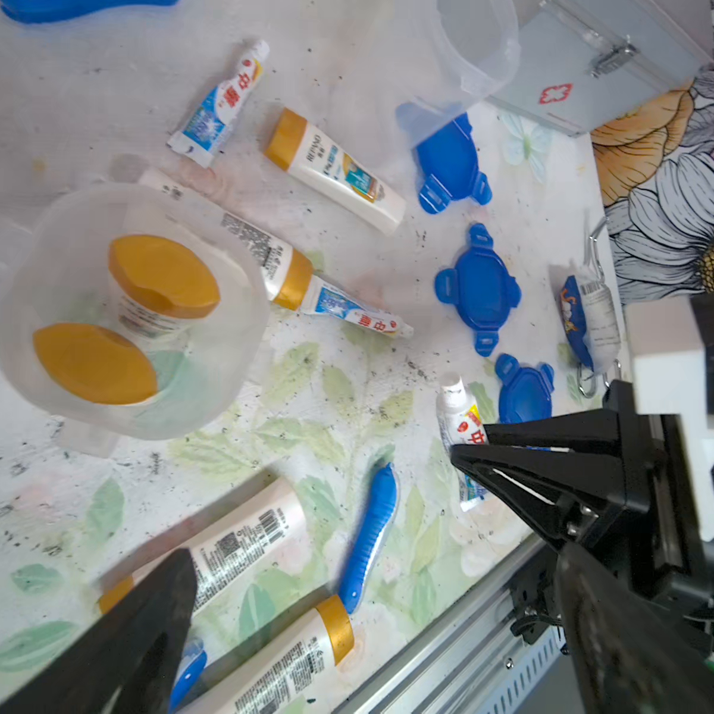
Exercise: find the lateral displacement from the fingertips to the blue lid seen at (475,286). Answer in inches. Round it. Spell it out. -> Right: four inches
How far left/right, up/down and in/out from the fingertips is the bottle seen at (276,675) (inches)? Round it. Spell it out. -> Left: three inches, then down: eight inches, then forward: three inches
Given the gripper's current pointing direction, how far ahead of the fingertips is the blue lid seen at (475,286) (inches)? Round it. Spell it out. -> Thirteen inches
